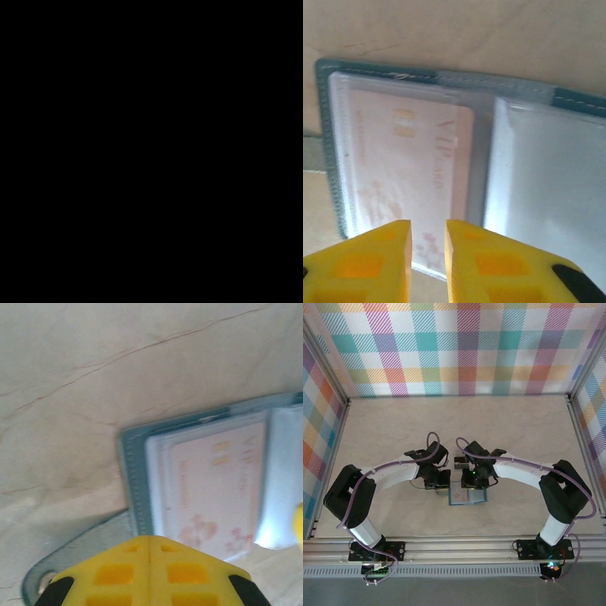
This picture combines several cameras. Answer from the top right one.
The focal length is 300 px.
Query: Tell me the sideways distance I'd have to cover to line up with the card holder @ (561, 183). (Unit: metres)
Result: Right: 0.046 m.
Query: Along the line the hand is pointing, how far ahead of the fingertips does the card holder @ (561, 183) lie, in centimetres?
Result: 1.3 cm.
